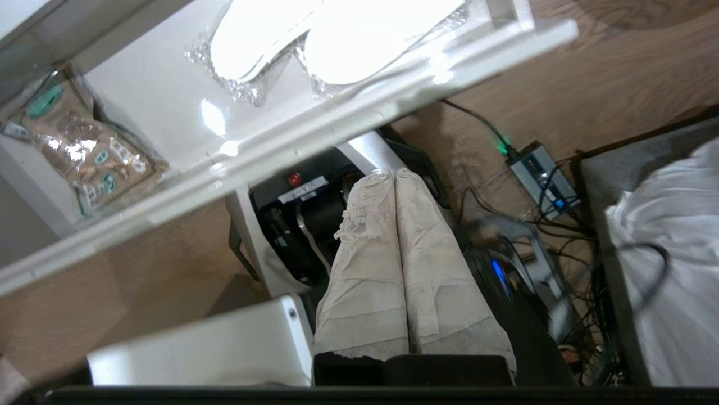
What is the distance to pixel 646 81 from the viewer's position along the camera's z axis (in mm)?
852

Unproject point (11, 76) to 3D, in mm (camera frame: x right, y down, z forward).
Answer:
(-517, -193, 515)

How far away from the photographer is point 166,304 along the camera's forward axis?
1.404 metres

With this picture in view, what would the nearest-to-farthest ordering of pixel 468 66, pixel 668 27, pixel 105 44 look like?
1. pixel 468 66
2. pixel 105 44
3. pixel 668 27

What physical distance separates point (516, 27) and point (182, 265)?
1336 mm

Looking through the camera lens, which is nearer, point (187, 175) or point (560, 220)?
point (187, 175)

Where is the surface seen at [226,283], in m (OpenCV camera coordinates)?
(-0.505, 0.286, 1.332)

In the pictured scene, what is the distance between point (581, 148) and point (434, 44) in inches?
25.75

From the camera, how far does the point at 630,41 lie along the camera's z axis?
81.7 centimetres

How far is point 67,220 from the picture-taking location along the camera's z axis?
31.91 inches

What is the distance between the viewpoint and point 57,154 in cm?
68.3

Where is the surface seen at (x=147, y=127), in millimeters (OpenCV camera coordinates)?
(-403, -149, 664)

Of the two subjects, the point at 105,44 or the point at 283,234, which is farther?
the point at 283,234

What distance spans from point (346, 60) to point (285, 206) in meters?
0.430

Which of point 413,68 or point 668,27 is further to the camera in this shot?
point 668,27

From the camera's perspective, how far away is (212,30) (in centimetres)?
57.5

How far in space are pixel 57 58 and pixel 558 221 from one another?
122.0cm

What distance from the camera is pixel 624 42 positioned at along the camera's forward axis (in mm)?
820

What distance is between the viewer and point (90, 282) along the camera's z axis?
57.72 inches

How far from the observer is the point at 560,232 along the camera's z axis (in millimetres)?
1091

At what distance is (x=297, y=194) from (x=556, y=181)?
0.721m

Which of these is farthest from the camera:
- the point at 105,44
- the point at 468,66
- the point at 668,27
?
the point at 668,27

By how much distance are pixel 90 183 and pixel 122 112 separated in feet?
0.553
